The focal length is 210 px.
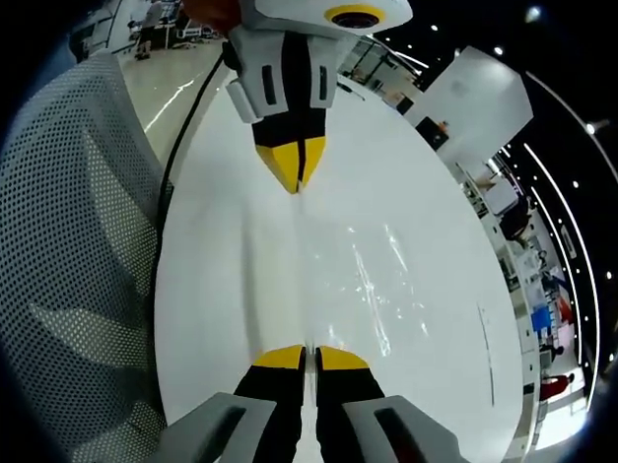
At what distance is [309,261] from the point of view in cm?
20.9

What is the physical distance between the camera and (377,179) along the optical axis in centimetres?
39.3

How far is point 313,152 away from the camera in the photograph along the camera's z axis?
6.02 inches

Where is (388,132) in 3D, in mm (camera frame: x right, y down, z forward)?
(310, -393, 707)

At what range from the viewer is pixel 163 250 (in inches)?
5.68

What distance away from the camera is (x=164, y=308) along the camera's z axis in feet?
0.398

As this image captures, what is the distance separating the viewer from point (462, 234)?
513 mm

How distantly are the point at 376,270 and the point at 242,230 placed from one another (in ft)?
0.540

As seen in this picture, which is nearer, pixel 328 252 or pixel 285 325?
pixel 285 325

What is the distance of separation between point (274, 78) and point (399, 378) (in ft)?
0.966

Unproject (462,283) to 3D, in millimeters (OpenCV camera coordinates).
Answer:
(342, 109, 359)

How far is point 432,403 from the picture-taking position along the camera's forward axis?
0.547 feet

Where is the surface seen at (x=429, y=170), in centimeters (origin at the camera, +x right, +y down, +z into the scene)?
(46.1, -24.1, 68.3)

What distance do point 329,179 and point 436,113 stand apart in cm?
239.8

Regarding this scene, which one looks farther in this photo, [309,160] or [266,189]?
[266,189]

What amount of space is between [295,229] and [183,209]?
119 millimetres

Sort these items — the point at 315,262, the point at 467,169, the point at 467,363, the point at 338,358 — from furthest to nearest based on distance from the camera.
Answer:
the point at 467,169 > the point at 467,363 > the point at 315,262 > the point at 338,358

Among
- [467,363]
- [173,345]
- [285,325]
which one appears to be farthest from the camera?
[467,363]

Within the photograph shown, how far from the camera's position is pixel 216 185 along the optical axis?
0.207 meters

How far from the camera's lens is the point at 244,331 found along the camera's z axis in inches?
5.64

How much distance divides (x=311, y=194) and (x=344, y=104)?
57.7 cm

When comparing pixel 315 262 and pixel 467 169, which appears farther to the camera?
pixel 467 169

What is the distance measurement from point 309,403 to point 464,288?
41.3cm
